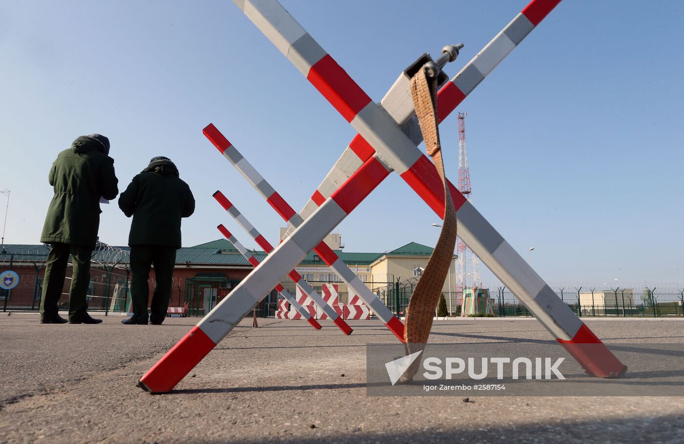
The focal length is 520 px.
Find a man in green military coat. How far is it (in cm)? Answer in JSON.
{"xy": [74, 223], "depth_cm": 481.2}
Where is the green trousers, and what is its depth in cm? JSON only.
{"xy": [59, 279], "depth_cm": 499.4}
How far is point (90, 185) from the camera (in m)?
4.945
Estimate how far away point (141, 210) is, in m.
5.374
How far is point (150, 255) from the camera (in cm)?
542.5
